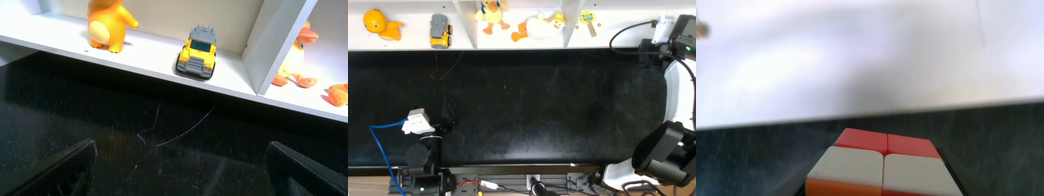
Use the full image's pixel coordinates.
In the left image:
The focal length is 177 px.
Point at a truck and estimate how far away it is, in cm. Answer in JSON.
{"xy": [200, 52], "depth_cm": 27.7}
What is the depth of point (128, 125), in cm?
31.5
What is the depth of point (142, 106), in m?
0.364
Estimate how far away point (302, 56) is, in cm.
33.8
